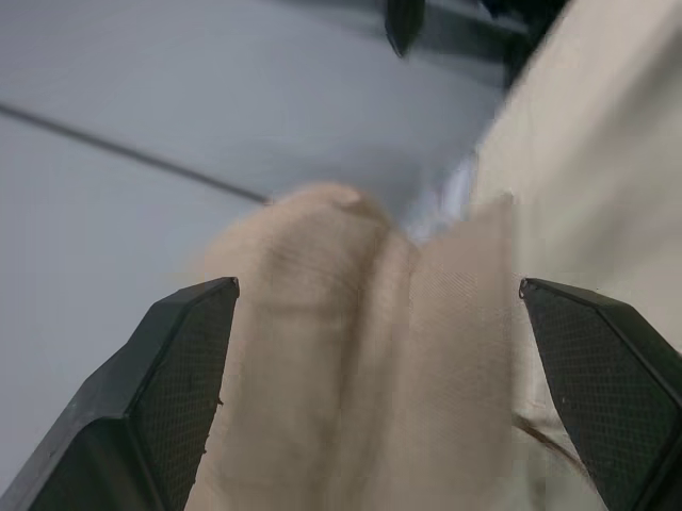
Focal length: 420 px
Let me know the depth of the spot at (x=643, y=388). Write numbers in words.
Six centimetres
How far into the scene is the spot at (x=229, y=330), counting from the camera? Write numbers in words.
Ten centimetres
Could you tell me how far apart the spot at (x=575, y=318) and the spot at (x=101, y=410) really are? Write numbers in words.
Eight centimetres
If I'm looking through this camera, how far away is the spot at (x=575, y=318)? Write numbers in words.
Eight centimetres
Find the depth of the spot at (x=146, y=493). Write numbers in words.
Six centimetres
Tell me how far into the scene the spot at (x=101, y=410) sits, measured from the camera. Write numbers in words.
Six centimetres
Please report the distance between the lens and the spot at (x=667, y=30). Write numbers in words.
Thirty-four centimetres
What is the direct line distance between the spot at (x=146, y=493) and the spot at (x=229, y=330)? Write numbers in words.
Four centimetres
